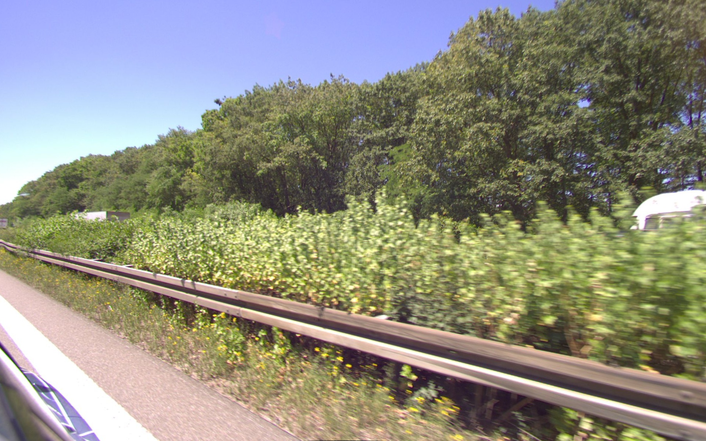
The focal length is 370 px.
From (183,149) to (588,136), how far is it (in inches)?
2976

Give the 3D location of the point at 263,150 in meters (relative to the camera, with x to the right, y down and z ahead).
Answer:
(-10.57, -8.41, 46.23)

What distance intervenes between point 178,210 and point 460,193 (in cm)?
4843

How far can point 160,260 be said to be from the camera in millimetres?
8960

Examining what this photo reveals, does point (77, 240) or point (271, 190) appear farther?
point (271, 190)

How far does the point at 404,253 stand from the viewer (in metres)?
3.32

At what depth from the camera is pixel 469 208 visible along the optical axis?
29.0 metres

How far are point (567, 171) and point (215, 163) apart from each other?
4223 centimetres

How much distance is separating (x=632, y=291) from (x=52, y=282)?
10866 mm

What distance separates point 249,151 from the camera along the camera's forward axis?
5037cm

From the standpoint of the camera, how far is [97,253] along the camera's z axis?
859 centimetres

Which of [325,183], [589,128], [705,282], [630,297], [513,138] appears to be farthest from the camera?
[325,183]

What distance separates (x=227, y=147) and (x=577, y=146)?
4264 centimetres

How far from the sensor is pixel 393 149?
40165 mm

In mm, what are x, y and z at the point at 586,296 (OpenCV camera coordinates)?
(1513, 478, 2325)

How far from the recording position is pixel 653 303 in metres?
2.03

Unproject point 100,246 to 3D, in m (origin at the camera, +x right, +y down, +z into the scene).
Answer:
(-6.03, 0.64, 8.97)

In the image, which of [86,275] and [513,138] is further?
[513,138]

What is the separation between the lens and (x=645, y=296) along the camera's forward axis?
1.91 meters

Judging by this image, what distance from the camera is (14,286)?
887cm

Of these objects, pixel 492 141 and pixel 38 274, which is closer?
pixel 38 274

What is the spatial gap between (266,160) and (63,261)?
44.0m

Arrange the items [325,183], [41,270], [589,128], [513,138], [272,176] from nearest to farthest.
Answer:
[41,270] < [589,128] < [513,138] < [325,183] < [272,176]
